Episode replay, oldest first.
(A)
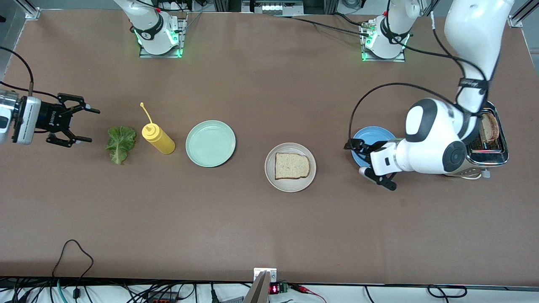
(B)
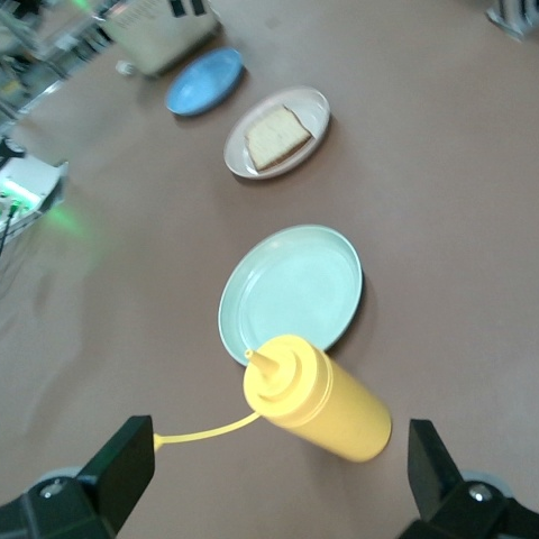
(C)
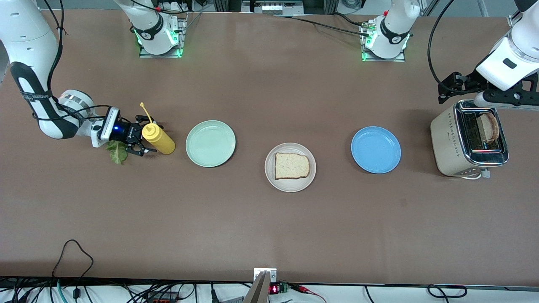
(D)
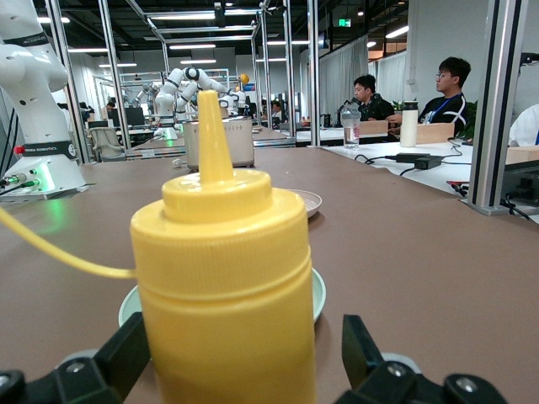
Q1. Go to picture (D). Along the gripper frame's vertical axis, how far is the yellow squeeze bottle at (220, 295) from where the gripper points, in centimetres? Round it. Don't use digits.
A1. Up: four centimetres

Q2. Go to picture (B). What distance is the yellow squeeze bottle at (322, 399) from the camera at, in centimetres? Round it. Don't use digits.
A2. Thirty centimetres

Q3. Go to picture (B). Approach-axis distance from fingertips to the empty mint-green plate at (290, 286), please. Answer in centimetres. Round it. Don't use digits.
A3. Forty centimetres

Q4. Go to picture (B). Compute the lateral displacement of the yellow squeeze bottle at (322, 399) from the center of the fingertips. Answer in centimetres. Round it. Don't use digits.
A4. Right: two centimetres

